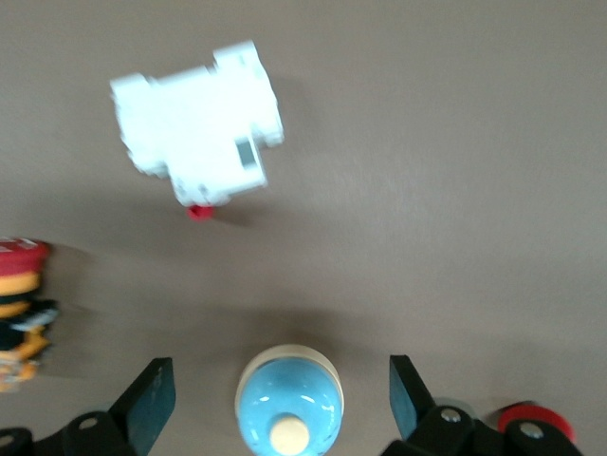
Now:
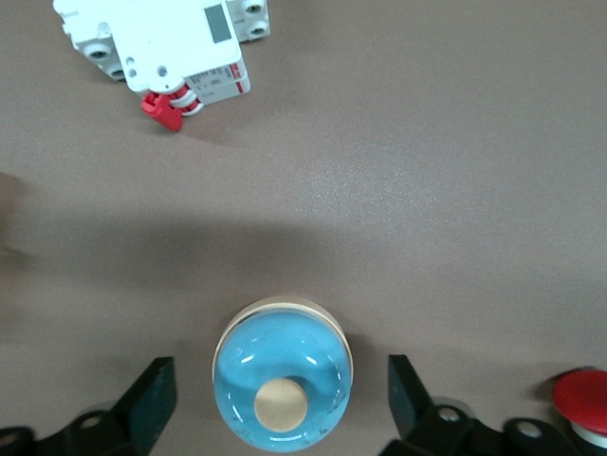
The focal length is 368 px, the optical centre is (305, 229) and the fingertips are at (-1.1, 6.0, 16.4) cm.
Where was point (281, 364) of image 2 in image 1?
[288, 404]
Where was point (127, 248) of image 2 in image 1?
[169, 307]
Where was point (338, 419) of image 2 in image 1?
[330, 444]
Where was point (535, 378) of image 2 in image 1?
[486, 410]
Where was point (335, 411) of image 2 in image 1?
[329, 439]
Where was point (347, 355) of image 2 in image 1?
[339, 390]
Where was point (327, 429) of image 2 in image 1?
[323, 451]
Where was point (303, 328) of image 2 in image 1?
[305, 375]
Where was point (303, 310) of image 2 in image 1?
[305, 358]
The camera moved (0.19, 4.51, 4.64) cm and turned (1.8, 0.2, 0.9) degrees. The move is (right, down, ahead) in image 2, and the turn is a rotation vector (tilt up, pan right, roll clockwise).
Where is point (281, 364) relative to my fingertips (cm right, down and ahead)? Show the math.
In image 1: (288, 404)
Lens distortion: small
Without the rotation = (288, 404) rotated by (-1.8, -0.2, -0.9) degrees = (289, 419)
Parallax in y = 419 - 364 = 55 px
Pixels from centre = 419 - 229 = 190 px
Depth = (focal length * move down - pixels from centre * move ahead) / parallax = (368 * 4.51 - 190 * 4.64) / 55 = (1659.68 - 881.6) / 55 = 778.08 / 55 = 14.1 cm
Right of the camera = (x - centre x) * depth / focal length = (281 - 305) * 14.1 / 368 = -0.9 cm
Down from the camera = (y - centre y) * depth / focal length = (364 - 229) * 14.1 / 368 = 5.2 cm
Offset = (right, down, depth) - fingertips = (-0.9, 5.2, 14.1) - (-1.1, 6.0, 16.4) = (0.2, -0.8, -2.3) cm
Would the fingertips close on that exact spot? maybe
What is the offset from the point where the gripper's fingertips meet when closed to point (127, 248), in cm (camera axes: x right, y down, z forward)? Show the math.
In image 1: (169, 307)
Lens distortion: small
Without the rotation = (169, 307) rotated by (-1.8, -0.2, -0.9) degrees = (168, 321)
Parallax in y = 321 - 248 = 73 px
Pixels from centre = 321 - 229 = 92 px
Depth = (focal length * move down - pixels from centre * move ahead) / parallax = (368 * 4.51 - 92 * 4.64) / 73 = (1659.68 - 426.88) / 73 = 1232.8 / 73 = 16.9 cm
Right of the camera = (x - centre x) * depth / focal length = (127 - 305) * 16.9 / 368 = -8.2 cm
Down from the camera = (y - centre y) * depth / focal length = (248 - 229) * 16.9 / 368 = 0.9 cm
Offset = (right, down, depth) - fingertips = (-8.2, 0.9, 16.9) - (-1.1, 6.0, 16.4) = (-7.1, -5.1, 0.5) cm
Would the fingertips close on that exact spot? no
